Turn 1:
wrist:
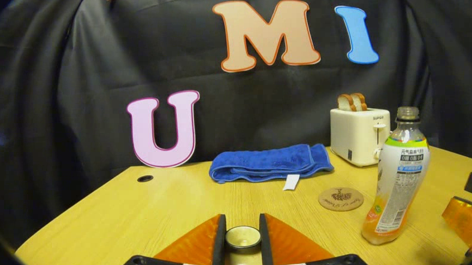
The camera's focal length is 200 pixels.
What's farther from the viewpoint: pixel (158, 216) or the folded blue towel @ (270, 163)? the folded blue towel @ (270, 163)
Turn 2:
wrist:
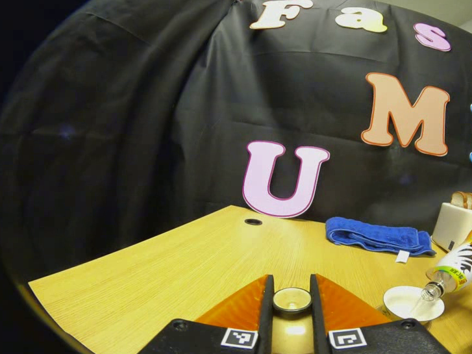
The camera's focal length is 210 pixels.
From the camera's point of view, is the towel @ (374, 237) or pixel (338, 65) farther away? pixel (338, 65)
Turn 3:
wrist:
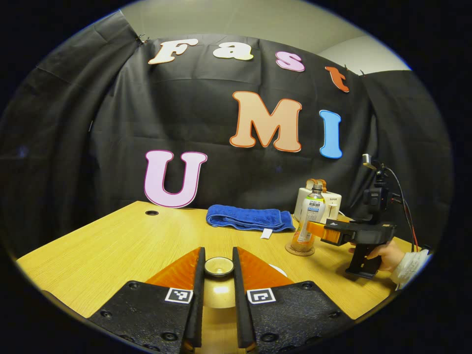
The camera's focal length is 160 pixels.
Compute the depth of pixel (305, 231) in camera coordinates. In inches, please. 13.4 inches
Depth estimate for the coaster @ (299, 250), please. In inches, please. 13.6 inches
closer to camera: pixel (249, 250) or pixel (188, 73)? pixel (249, 250)
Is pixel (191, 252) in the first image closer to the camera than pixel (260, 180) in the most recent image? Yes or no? yes
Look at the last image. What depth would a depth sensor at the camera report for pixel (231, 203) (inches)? 29.0 inches
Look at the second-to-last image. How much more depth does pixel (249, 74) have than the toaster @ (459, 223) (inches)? 18.6 inches
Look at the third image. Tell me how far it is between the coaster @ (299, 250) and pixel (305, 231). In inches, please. 2.6 inches
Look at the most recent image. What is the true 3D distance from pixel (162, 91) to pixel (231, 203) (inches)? 29.6 inches
